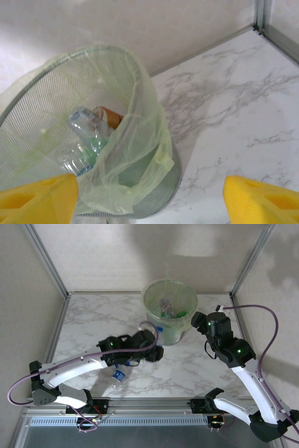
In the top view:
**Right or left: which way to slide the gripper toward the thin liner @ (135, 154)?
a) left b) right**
a

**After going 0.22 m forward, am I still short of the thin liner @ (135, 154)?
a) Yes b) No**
b

